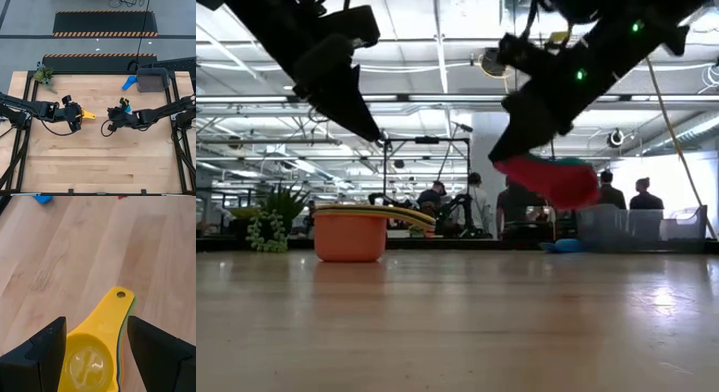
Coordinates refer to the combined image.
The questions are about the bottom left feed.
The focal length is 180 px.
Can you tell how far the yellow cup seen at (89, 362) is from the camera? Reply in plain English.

Looking through the camera, the yellow cup seen at (89, 362) is about 188 millimeters away.

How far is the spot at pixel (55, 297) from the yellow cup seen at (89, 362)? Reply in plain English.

distance from the spot at pixel (55, 297) to the yellow cup seen at (89, 362) is roughly 127 millimeters

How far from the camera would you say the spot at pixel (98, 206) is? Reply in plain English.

The spot at pixel (98, 206) is at a depth of 343 millimeters.

